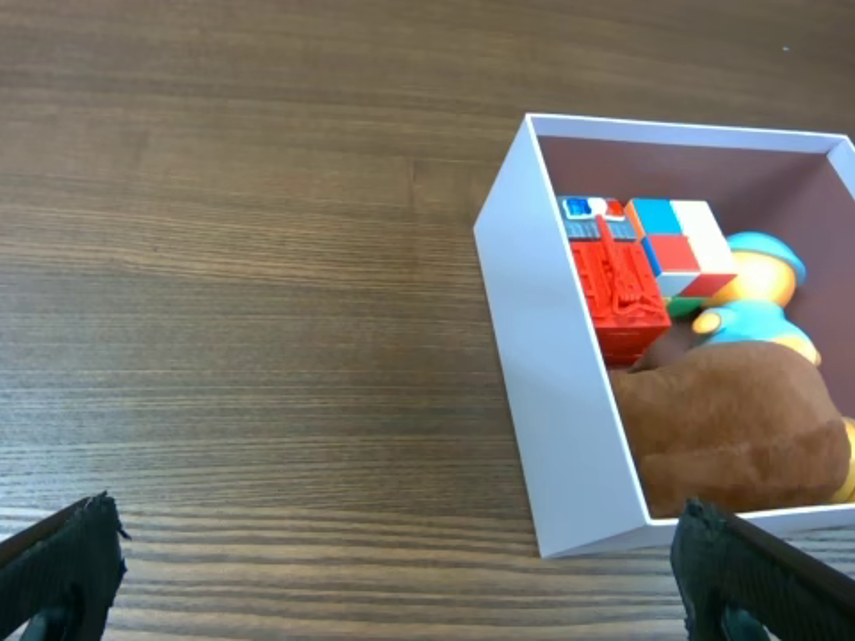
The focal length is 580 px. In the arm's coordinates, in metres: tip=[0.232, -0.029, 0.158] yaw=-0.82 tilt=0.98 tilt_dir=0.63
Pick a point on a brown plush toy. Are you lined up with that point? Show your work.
Brown plush toy: at (741, 437)
Going straight down, the gripper lands at: (329, 597)
Gap right in the picture ≈ 0.166 m
Gap up in the picture ≈ 0.059 m
Picture right, in the arm's axes = (cos(yaw), sin(yaw)) = (cos(-0.82), sin(-0.82)) = (0.682, -0.731)
Picture up, in the arm's axes = (-sin(yaw), cos(yaw)) = (0.731, 0.682)
Move = gap right · picture right + gap up · picture up = 0.166 · (0.682, -0.731) + 0.059 · (0.731, 0.682) = (0.156, -0.081) m
Target = tip + move = (0.232, -0.029) + (0.156, -0.081) = (0.388, -0.110) m
Length of the move = √(0.156² + (-0.081)²) = 0.176 m
Lined up (within 0.02 m)? 0.176 ≥ 0.02, so no
